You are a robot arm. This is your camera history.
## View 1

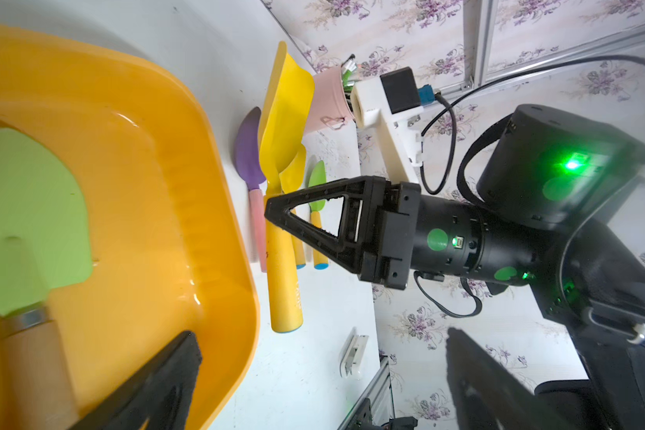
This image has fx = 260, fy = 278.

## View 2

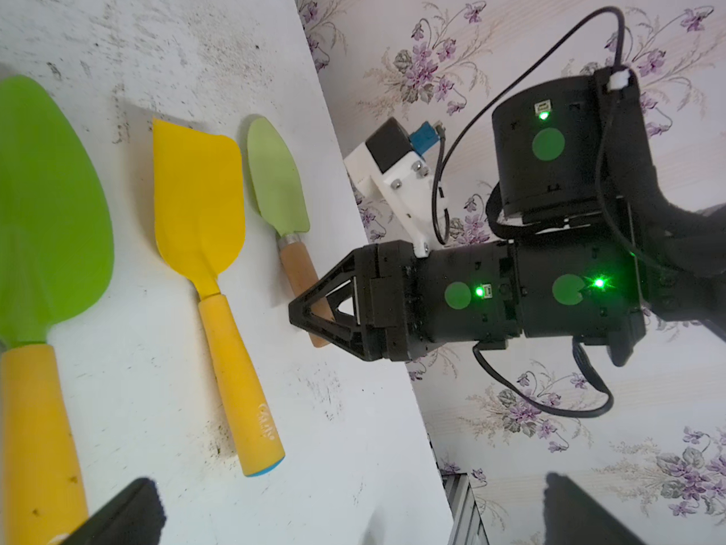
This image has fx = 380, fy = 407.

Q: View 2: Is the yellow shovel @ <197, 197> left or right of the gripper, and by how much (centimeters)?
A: Left by 10.2 cm
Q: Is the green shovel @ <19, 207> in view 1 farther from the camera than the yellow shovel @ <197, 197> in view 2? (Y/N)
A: N
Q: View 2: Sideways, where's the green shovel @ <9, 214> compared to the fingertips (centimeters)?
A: Left by 15.0 cm
